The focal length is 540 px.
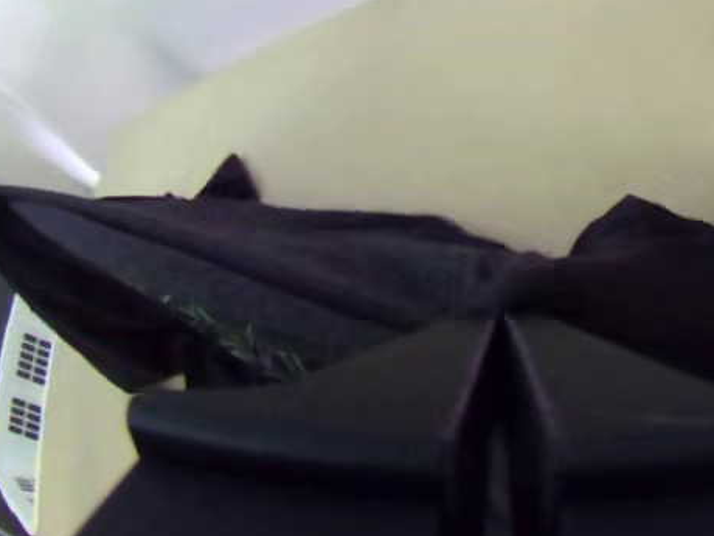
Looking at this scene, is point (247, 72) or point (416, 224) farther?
point (247, 72)

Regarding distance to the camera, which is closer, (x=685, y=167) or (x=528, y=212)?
(x=685, y=167)

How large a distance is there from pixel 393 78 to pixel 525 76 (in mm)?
114

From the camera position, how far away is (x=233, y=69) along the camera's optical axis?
0.580 metres

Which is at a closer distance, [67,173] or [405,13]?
[405,13]

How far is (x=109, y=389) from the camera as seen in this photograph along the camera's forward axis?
0.541m

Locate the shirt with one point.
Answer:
(348, 268)

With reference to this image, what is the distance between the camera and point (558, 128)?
27.0 cm

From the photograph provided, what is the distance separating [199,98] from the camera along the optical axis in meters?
0.615

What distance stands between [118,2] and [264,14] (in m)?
0.233

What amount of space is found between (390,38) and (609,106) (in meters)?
0.208

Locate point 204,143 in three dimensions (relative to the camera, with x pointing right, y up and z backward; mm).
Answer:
(-170, 126, -554)

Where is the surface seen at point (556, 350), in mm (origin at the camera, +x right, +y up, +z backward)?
(27, -12, -70)

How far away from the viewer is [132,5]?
25.01 inches

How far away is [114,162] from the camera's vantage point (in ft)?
2.536

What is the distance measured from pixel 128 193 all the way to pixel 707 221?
0.672 m

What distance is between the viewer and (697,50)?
22.3 cm

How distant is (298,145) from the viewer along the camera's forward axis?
429 mm
